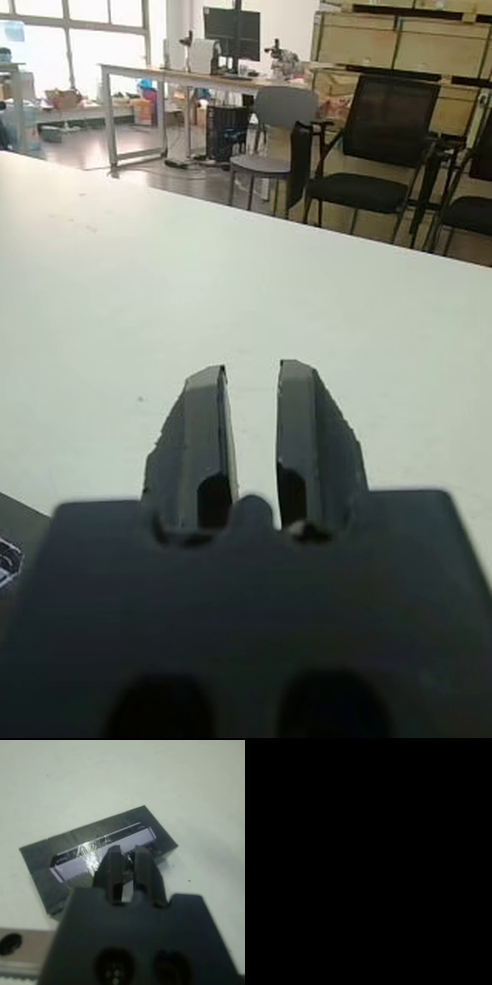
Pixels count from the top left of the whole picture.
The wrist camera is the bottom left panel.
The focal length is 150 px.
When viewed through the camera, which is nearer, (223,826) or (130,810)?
(130,810)

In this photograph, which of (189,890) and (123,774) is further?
(123,774)

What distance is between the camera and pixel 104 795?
18.0 centimetres

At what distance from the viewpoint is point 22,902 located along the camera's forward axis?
0.113 metres

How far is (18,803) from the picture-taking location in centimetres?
15.3

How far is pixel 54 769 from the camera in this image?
185mm

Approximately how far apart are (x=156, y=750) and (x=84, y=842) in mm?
239

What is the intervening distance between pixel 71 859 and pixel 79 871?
0.011 metres

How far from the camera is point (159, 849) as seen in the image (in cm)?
12.4

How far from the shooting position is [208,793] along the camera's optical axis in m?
0.220

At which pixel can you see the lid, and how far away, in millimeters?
(101,850), 114 millimeters

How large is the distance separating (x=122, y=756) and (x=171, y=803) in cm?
10.7

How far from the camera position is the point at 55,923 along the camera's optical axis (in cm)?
10.9

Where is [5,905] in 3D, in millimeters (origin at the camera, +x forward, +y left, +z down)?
(110, 84, 31)

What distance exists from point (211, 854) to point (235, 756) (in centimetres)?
31.2

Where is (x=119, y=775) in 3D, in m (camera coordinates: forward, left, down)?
(0.202, 0.004, -0.116)

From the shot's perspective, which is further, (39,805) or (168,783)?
(168,783)

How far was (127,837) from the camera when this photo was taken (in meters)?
0.123
